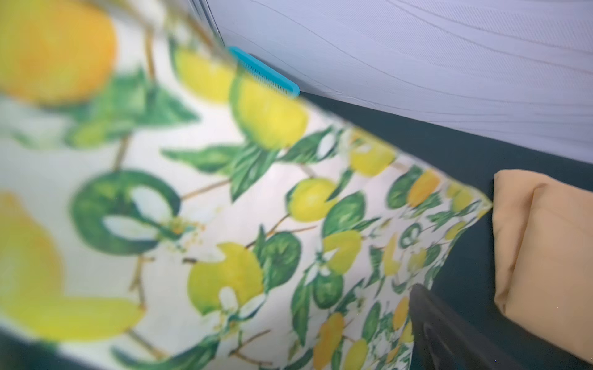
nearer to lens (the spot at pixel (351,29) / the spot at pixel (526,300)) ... the spot at pixel (526,300)
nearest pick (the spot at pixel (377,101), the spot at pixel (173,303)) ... the spot at pixel (173,303)
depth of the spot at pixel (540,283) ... 9.5 in
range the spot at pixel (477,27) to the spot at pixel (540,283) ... 13.6 in
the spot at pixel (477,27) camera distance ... 12.7 in
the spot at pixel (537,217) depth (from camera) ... 11.1 in
